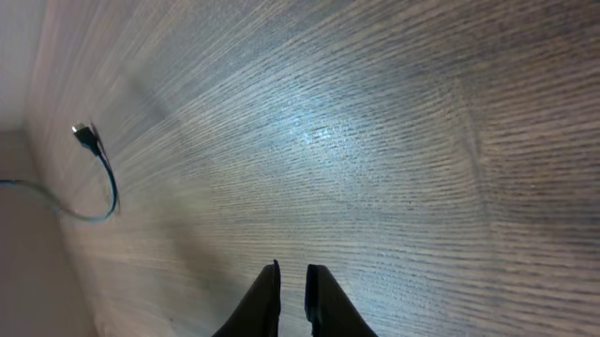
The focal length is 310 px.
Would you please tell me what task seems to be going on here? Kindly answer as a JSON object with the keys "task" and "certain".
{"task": "possibly approaching or handling a cable on a wooden surface", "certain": false}
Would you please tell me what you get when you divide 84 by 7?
Dividing 84 by 7 gives 12.
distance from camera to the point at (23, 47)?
Approximately 493 millimeters.
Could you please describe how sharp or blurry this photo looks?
Somewhat soft and slightly blurry
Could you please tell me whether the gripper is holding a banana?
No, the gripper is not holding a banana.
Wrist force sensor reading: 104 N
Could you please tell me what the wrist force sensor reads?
104 N
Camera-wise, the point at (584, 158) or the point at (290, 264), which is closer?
The nearer one is the point at (584, 158).
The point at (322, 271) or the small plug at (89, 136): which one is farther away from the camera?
My answer is the small plug at (89, 136).
